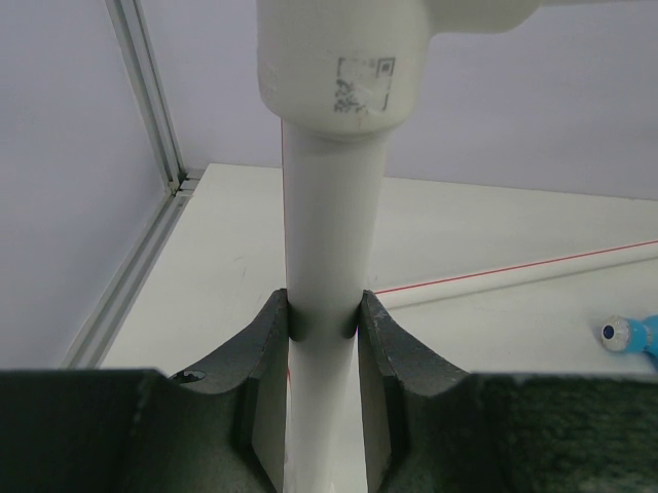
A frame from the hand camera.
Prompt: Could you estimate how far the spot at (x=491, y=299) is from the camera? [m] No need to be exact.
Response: 0.49

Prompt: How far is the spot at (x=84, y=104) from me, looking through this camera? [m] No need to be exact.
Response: 0.46

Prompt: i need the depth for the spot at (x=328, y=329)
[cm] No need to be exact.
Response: 12

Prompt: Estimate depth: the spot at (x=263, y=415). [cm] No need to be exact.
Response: 7

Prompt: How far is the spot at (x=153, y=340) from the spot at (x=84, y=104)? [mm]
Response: 285

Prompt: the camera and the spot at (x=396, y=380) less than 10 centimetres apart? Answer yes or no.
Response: Yes.

